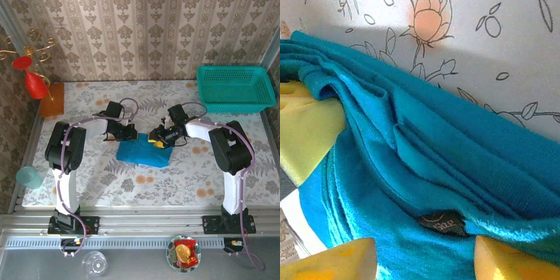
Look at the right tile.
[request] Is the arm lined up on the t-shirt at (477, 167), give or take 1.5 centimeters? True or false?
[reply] False
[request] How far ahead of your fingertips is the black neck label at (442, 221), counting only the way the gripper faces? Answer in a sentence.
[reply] To be level with the black neck label at (442, 221), the gripper must still advance 0.6 centimeters.
